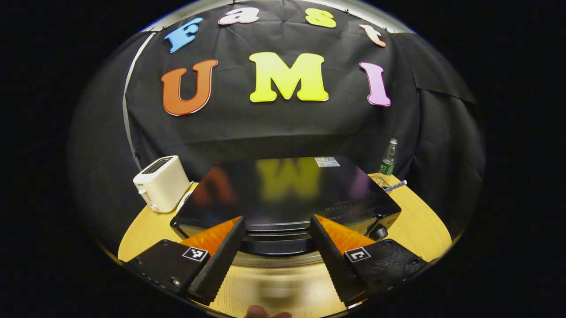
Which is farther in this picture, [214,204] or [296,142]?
[296,142]

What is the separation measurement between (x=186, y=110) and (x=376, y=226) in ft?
2.320

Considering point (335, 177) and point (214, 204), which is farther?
point (335, 177)

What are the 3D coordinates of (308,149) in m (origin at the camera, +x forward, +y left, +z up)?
(0.581, -0.115, 0.063)

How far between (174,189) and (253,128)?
393mm

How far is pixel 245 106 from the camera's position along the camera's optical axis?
497 mm

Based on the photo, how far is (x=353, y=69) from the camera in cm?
44.9

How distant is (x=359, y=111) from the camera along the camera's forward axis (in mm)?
527

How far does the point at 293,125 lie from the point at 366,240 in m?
0.520

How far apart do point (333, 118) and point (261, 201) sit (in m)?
0.519

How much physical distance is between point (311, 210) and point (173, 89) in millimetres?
708

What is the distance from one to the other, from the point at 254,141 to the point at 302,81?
34.0 cm

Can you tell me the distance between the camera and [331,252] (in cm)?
7.6

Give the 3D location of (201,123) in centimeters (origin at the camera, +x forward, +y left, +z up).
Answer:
(49.3, 32.9, 18.1)

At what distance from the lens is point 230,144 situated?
0.541 meters

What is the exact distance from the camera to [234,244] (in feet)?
0.315

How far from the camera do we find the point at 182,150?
1.686ft

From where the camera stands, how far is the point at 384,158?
42.0cm

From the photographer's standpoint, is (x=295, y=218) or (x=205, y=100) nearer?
(x=295, y=218)

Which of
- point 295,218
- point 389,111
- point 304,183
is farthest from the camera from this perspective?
point 389,111

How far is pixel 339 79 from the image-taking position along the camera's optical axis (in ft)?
1.562

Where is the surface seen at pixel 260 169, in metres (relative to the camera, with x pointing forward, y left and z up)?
(0.242, 0.037, -0.013)

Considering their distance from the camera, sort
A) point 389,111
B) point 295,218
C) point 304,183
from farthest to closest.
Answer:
point 389,111, point 304,183, point 295,218
